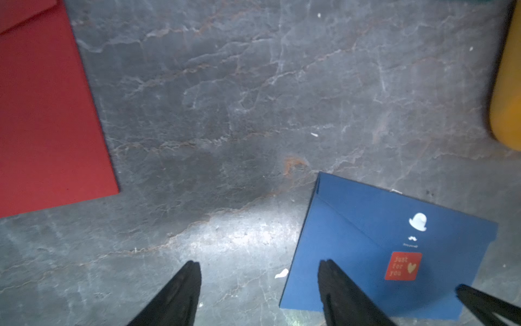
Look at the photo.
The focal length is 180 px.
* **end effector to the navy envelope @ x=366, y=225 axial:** 55 mm.
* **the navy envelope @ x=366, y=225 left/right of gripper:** Right.
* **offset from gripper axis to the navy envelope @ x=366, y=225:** Right 93 mm / down 26 mm.
